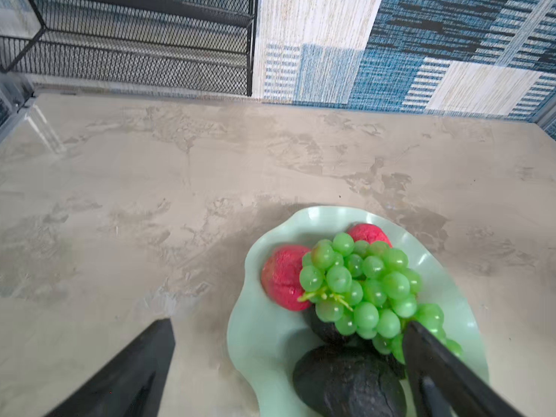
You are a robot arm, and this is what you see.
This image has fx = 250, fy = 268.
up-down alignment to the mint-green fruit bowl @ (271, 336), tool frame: 133 millimeters down
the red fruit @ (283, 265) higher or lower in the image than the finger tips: higher
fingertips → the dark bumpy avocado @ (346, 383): 148 millimeters
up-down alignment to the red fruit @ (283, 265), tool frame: 74 millimeters down
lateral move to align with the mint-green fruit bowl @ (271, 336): 13 millimeters left
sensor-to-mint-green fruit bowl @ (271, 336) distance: 237 millimeters
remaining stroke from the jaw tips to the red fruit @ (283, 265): 118 millimeters
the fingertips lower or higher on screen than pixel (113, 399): higher
